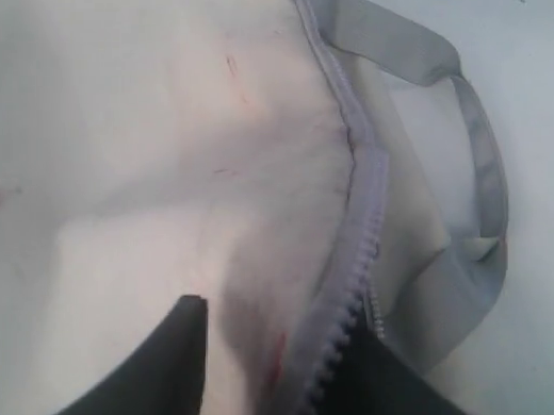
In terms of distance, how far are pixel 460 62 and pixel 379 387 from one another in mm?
330

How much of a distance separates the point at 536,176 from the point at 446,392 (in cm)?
14.7

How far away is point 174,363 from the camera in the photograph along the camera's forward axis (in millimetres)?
85

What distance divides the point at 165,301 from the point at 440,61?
9.99 inches

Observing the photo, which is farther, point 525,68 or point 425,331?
point 525,68

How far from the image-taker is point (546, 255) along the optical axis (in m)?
0.317

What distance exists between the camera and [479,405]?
28.5 centimetres

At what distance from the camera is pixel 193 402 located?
0.100 meters

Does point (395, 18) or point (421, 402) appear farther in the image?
point (395, 18)

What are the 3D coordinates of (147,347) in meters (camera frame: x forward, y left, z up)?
(0.090, 0.022, -0.024)

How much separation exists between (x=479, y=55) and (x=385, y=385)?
0.351 m

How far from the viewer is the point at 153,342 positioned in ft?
0.300

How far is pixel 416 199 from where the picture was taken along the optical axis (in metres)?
0.304

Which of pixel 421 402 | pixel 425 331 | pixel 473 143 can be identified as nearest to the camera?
pixel 421 402

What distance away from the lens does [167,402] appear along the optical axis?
7.7 centimetres

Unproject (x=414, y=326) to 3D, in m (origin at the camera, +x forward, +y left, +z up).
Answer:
(0.279, -0.071, -0.062)

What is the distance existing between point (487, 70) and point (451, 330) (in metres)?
0.197

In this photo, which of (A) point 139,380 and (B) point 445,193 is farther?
(B) point 445,193

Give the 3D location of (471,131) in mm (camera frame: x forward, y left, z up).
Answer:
(350, -128, 50)

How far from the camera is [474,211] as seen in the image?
0.329 metres

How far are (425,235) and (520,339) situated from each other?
7.7 cm

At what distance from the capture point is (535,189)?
0.334 meters

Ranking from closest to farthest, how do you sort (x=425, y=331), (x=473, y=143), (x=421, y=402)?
(x=421, y=402) → (x=425, y=331) → (x=473, y=143)
